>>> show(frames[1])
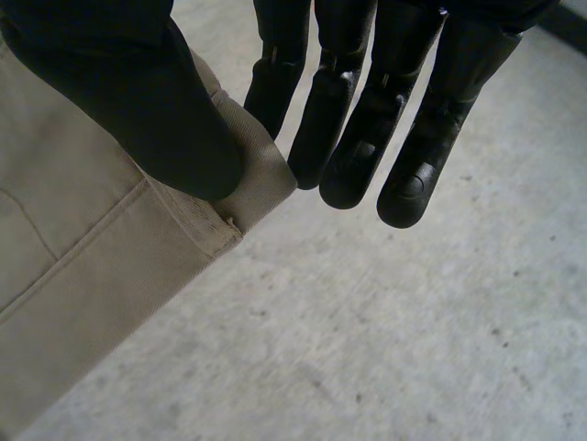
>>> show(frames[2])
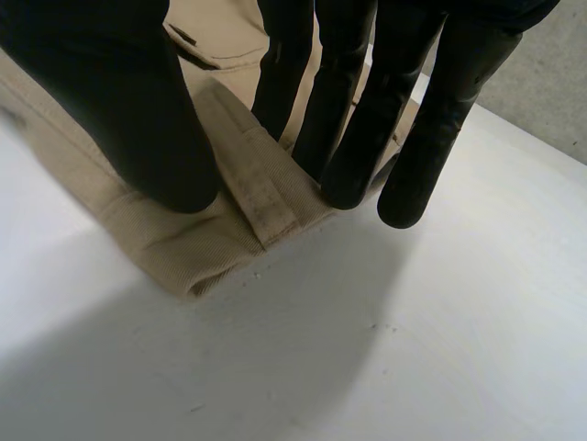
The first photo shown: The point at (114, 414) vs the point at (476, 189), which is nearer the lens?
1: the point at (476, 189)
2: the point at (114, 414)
2

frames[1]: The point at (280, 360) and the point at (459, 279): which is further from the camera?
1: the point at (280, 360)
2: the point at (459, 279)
2

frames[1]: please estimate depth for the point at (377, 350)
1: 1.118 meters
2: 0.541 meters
2

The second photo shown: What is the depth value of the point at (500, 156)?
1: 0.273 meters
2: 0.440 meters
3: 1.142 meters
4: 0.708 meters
2

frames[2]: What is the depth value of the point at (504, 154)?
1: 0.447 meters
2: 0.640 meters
1

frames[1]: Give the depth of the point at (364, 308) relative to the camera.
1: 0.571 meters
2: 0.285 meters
1

